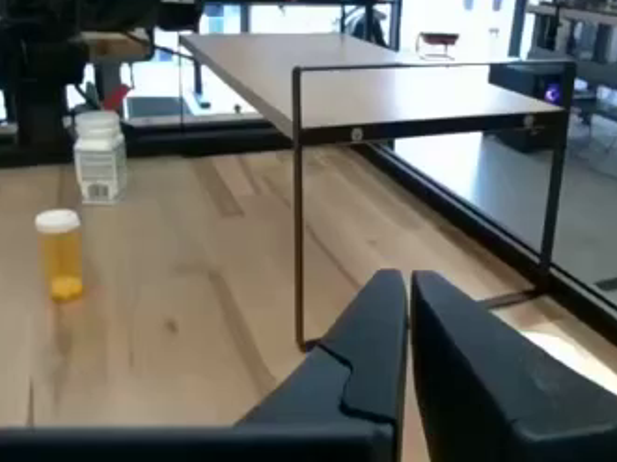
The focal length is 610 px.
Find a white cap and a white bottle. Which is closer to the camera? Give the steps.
White cap: at (56, 220), depth ~ 40.9 cm
White bottle: at (97, 125), depth ~ 56.5 cm
Comparison: 40.9 < 56.5
Answer: white cap
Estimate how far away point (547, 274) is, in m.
0.468
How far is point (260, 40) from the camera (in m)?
0.661
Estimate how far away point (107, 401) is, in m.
0.338
